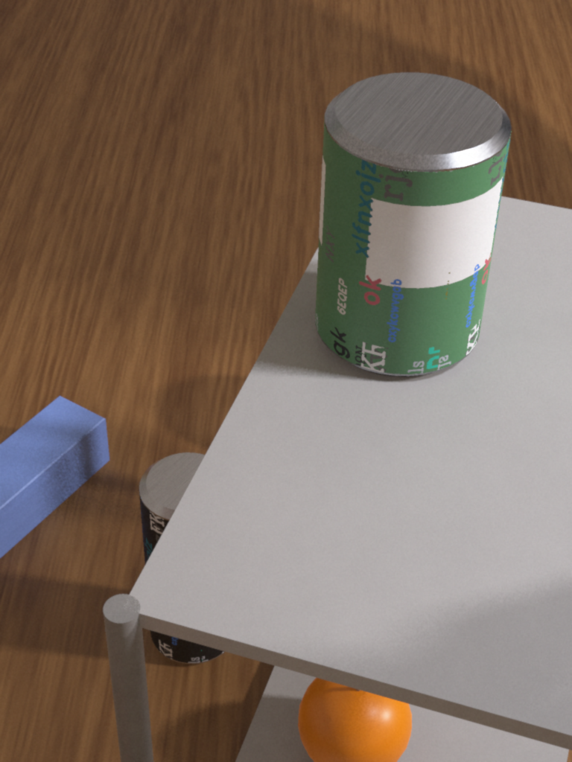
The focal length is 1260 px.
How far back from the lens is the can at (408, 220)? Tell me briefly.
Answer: 48.6 centimeters.
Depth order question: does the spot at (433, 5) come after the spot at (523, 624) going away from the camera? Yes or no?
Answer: Yes.
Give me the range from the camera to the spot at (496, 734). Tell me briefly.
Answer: Roughly 72.0 centimeters.
